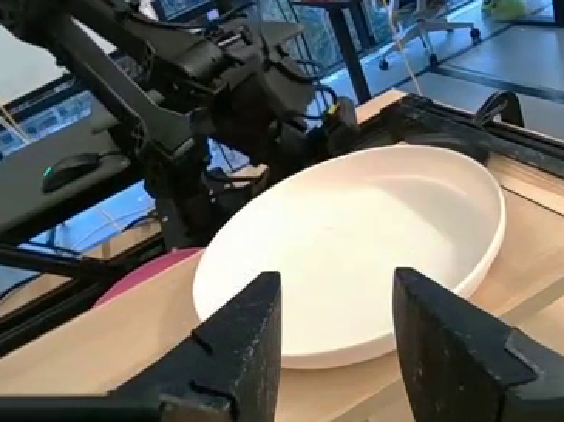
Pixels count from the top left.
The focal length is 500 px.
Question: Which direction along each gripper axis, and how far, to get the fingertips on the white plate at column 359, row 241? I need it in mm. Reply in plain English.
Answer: Go 29 mm right, 73 mm down and 181 mm forward.

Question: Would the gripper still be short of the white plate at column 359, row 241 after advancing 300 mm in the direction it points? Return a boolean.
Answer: False

